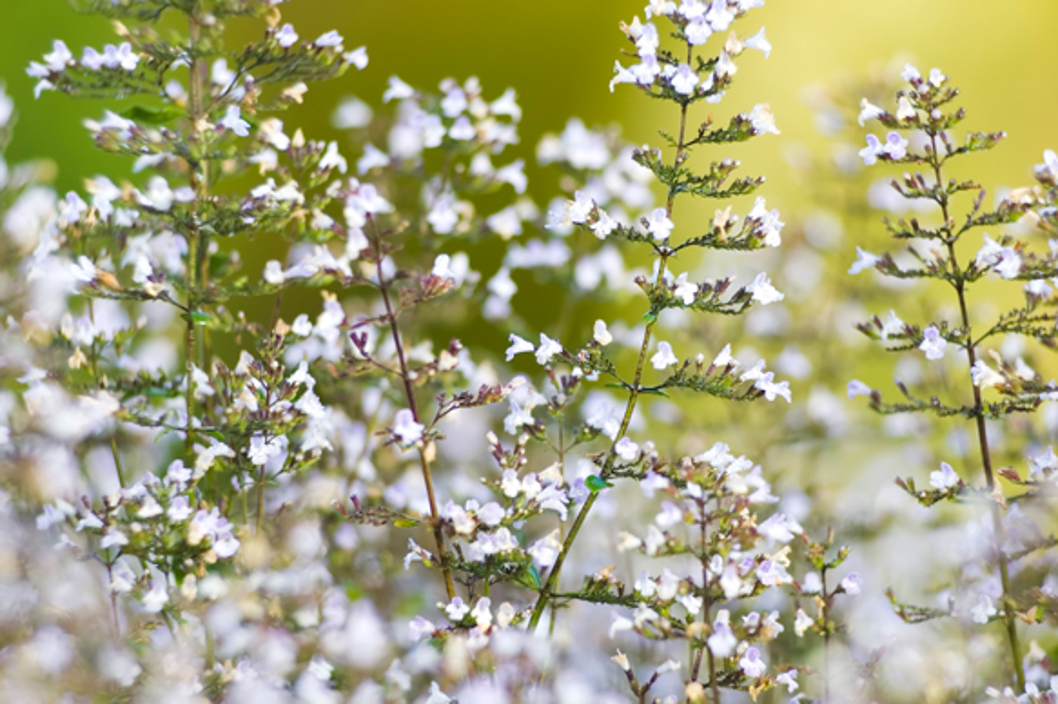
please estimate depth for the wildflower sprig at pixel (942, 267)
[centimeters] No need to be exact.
40 cm
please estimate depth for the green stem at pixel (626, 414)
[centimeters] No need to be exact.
39 cm
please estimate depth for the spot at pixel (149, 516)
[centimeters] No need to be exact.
38 cm
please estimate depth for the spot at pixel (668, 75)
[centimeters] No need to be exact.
39 cm
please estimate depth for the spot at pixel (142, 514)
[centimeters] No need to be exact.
38 cm
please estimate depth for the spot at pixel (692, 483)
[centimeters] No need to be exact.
36 cm
